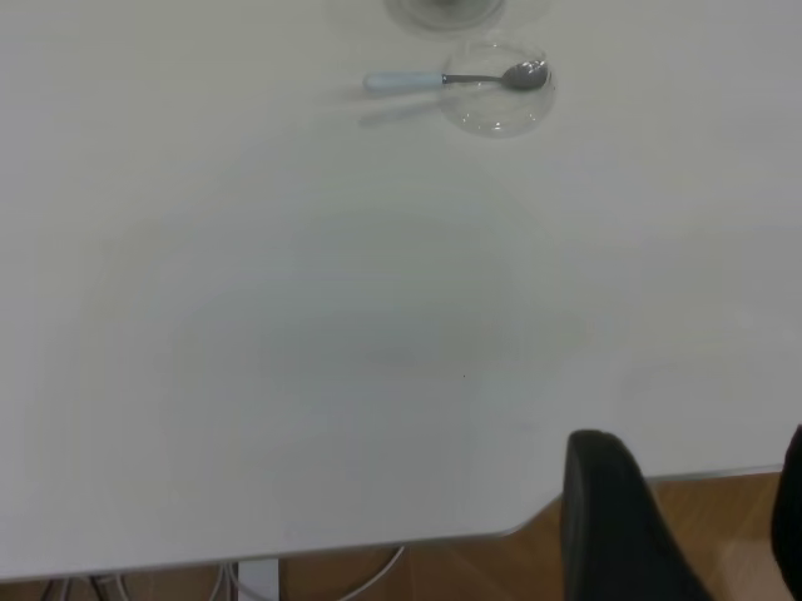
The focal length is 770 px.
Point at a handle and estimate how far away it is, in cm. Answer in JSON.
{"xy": [391, 82], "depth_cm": 58.7}
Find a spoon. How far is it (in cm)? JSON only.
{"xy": [528, 75], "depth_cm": 58.7}
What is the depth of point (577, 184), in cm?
55.0
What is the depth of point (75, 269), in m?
0.519
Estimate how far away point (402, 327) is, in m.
0.503
